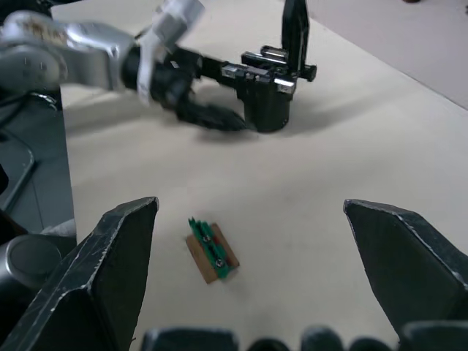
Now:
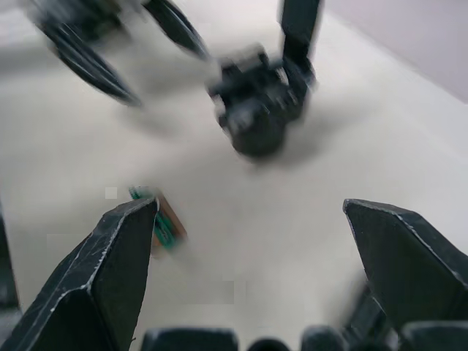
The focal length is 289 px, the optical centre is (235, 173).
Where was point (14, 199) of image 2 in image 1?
[85, 219]
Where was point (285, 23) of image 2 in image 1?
moved
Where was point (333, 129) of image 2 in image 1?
[385, 169]
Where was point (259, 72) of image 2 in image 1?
moved
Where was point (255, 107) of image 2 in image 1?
moved
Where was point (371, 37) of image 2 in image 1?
[423, 80]
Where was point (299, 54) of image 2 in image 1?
moved
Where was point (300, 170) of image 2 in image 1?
hidden
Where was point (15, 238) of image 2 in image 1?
hidden
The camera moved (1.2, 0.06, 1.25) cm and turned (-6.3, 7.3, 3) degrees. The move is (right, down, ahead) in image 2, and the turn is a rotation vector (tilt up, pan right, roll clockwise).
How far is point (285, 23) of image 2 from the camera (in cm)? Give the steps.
Same point in image 1: it moved, so can't triangulate
Depth ≈ 18.3 cm
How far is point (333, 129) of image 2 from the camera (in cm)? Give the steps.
Same point in image 1: (385, 169)
Lens distortion: small
With the camera's turn undone = (385, 169) rotated by (6.3, -7.3, -3) degrees = (341, 132)
Shift in x = 341 - 333 = 8 px, too small to triangulate
Depth ≈ 24.5 cm
